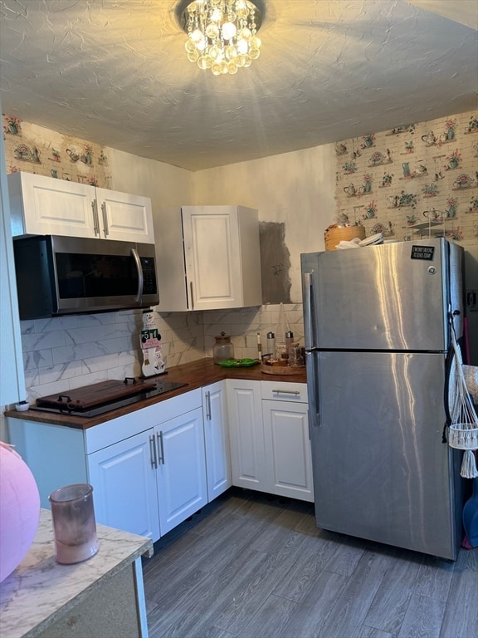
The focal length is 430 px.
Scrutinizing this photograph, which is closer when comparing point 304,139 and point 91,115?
point 91,115

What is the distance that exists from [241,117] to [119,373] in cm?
177

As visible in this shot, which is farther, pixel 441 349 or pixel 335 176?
pixel 335 176

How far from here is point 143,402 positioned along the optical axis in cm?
231

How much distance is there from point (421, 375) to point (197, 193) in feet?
7.88

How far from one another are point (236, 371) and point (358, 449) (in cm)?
100

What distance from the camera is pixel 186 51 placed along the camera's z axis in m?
1.82

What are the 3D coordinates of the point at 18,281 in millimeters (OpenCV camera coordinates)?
(-1119, -192, 2199)

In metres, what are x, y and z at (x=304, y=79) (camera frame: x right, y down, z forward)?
(0.32, -1.16, 2.10)

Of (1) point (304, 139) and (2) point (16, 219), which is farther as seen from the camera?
(1) point (304, 139)

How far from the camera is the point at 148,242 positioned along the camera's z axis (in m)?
2.73

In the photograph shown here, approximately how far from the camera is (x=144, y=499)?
2.30 metres

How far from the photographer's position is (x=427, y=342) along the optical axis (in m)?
2.08

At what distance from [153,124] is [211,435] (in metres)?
1.94

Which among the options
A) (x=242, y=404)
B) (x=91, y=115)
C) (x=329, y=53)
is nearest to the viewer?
(x=329, y=53)

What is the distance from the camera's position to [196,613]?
77.7 inches

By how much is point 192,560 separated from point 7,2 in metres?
2.59

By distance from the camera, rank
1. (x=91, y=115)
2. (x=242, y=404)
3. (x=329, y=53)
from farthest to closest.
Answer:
(x=242, y=404)
(x=91, y=115)
(x=329, y=53)

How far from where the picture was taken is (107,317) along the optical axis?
9.20 ft

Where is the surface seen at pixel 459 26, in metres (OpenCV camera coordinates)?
(0.87, -1.16, 1.72)

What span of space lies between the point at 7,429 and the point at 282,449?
1595 mm

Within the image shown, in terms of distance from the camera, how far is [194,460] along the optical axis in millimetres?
2658

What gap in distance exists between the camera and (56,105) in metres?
2.22
